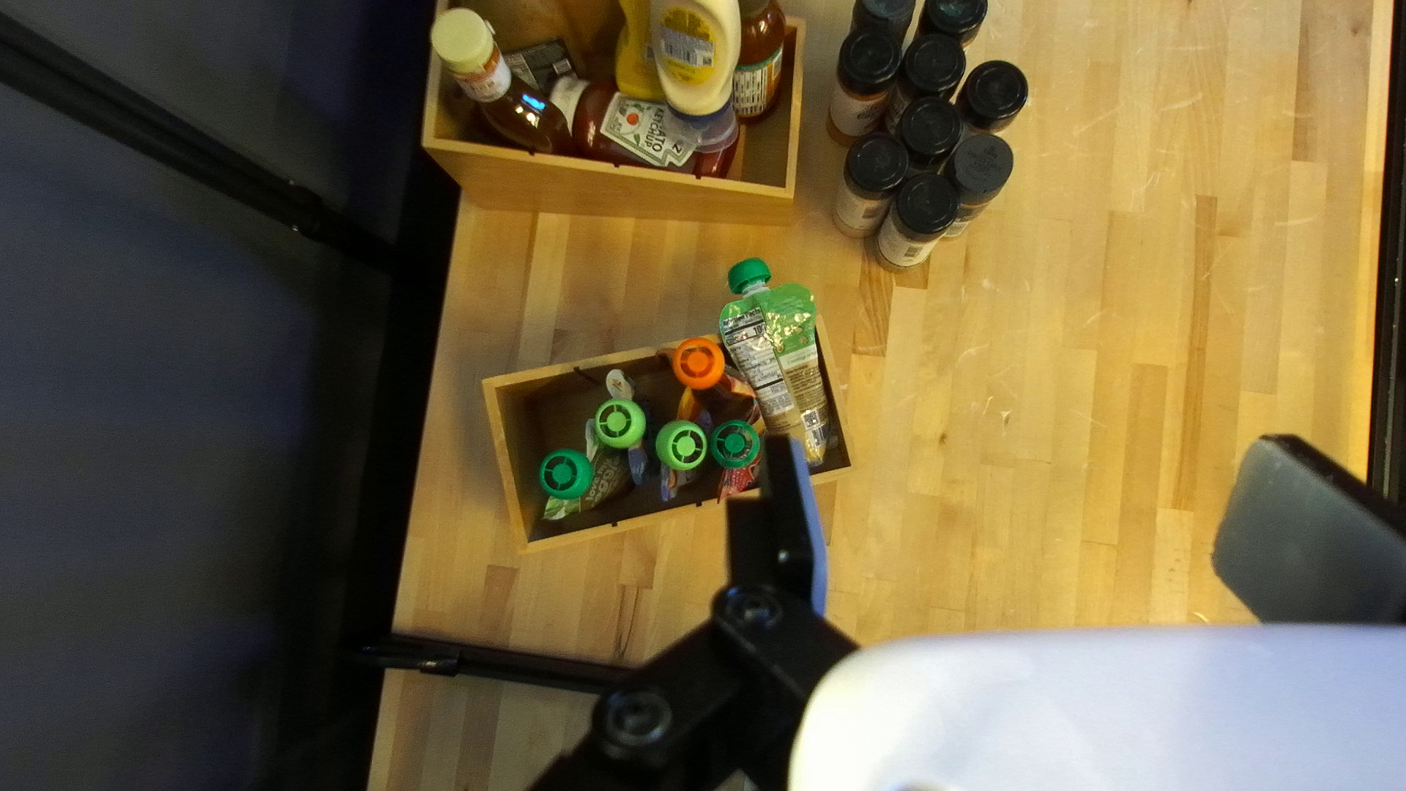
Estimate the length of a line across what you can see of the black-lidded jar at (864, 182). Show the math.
Physical size ~ 4.0 cm
Opposite edges: (844, 172), (893, 197)
Size in the image = sqrt((893 - 844)**2 + (197 - 172)**2) = 55 px
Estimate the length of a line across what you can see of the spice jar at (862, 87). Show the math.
Physical size ~ 4.1 cm
Opposite edges: (836, 79), (888, 96)
Size in the image = sqrt((888 - 836)**2 + (96 - 79)**2) = 55 px
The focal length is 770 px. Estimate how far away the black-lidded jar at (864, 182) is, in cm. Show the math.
Depth = focal length * physical size / size in the image = 770 * 4.0 / 55 = 56.0 cm
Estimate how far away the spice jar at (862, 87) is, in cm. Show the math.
Depth = focal length * physical size / size in the image = 770 * 4.1 / 55 = 57.4 cm
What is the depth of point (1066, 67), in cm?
65.3
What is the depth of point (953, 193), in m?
0.539
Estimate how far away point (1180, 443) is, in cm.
61.8
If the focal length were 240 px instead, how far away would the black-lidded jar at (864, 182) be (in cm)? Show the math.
Depth = focal length * physical size / size in the image = 240 * 4.0 / 55 = 17.5 cm
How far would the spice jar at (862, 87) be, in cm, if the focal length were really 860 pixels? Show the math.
Depth = focal length * physical size / size in the image = 860 * 4.1 / 55 = 64.1 cm
